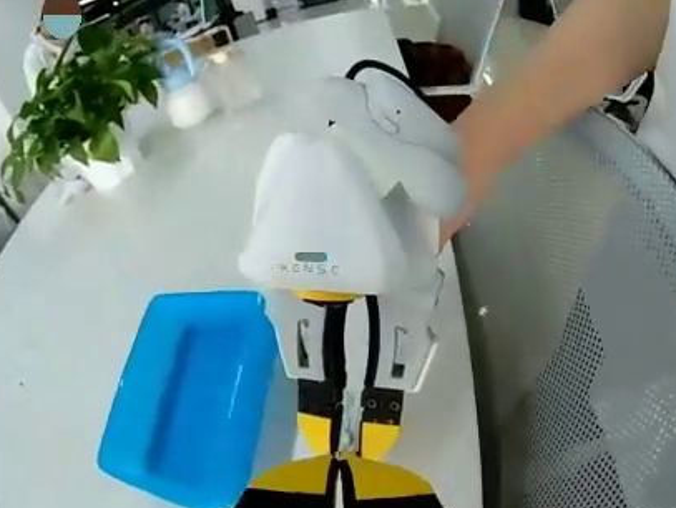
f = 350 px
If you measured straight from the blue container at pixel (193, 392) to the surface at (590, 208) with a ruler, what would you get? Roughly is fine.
350 mm
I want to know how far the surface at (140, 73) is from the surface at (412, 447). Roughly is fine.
712 mm
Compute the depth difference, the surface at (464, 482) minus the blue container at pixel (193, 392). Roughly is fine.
-89 mm
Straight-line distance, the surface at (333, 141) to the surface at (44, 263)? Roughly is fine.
730 mm
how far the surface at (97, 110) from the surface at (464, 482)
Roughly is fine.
710 mm
